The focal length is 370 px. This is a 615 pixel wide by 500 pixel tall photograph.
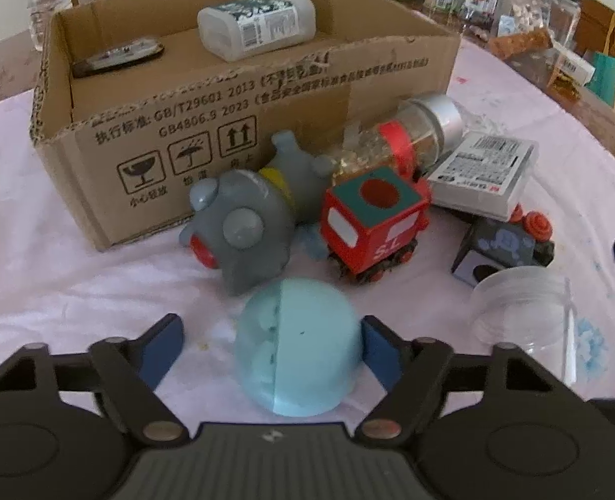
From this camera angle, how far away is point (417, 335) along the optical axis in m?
0.167

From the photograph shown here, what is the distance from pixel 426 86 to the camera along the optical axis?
0.721ft

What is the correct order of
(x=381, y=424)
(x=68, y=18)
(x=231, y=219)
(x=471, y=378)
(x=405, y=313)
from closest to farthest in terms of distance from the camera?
1. (x=381, y=424)
2. (x=471, y=378)
3. (x=231, y=219)
4. (x=405, y=313)
5. (x=68, y=18)

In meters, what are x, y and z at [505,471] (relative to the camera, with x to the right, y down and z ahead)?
(0.033, 0.035, 0.045)

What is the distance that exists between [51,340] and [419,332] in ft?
0.576

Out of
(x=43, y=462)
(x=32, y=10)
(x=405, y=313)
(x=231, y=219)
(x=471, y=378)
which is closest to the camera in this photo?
(x=43, y=462)

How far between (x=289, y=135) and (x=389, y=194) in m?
0.059

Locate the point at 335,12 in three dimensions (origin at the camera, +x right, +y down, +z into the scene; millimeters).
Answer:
(31, -220, 295)

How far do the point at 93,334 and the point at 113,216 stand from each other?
0.058 m

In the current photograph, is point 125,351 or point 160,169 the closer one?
point 125,351

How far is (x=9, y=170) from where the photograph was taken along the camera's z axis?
20.1cm

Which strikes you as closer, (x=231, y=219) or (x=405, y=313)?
(x=231, y=219)

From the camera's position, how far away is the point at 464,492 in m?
0.043

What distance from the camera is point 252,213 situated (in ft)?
0.499

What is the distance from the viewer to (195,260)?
7.00 inches

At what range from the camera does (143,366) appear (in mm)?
105

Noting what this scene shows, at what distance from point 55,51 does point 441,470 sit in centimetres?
31.6

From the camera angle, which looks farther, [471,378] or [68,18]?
[68,18]

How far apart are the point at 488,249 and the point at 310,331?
9.7 cm

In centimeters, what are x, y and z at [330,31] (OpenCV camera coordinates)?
(2.6, -21.1, 31.5)

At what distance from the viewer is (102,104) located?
23.1 cm

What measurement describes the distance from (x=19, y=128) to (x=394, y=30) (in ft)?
1.050

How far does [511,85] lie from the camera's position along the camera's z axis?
13.27 inches
